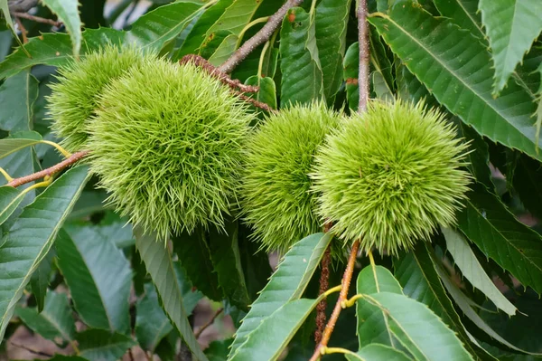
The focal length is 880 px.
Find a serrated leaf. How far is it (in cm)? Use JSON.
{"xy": [285, 282], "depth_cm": 33.7}
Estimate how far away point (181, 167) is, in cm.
35.2
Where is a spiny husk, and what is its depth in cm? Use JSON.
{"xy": [169, 146], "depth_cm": 34.6}
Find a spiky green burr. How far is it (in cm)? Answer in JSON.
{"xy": [391, 176], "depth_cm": 32.9}
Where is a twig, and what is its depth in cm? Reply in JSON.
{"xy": [48, 170], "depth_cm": 37.4}
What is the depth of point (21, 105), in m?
0.493
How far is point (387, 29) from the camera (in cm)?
38.3
